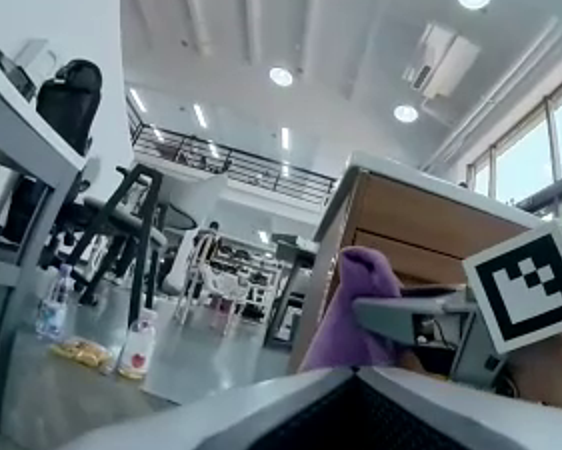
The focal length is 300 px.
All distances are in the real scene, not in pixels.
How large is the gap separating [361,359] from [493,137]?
677.3 centimetres

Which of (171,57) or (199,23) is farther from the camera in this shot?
(171,57)

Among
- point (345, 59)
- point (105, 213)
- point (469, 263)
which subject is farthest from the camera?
point (345, 59)

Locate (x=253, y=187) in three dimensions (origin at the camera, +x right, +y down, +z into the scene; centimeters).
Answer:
(-67.6, -90.0, 726.5)

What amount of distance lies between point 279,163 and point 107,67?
444.7 centimetres

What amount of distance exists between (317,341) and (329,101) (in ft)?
25.077

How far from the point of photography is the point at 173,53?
718.7cm

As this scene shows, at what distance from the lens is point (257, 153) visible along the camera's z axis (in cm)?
775.3

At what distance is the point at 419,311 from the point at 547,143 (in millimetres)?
5576

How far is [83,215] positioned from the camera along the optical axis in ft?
4.902

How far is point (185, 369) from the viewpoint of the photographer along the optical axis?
1.071 meters

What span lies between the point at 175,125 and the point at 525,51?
8.033 metres

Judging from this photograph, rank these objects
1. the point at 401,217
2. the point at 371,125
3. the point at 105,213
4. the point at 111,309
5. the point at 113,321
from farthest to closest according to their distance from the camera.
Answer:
the point at 371,125
the point at 111,309
the point at 113,321
the point at 105,213
the point at 401,217

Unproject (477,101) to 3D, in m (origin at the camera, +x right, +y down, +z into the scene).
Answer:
(4.003, -2.671, 5.168)

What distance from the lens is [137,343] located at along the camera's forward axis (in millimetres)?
733

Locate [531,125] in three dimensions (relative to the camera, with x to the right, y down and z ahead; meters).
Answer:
(4.475, -1.886, 4.144)

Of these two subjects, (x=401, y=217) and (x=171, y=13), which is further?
(x=171, y=13)

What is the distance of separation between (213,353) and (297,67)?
7.199m

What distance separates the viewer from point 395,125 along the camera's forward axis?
6.902 metres

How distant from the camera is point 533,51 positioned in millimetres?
3405

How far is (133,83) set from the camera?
7186mm

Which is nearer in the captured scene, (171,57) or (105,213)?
(105,213)

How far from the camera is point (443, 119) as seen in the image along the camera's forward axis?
20.151ft
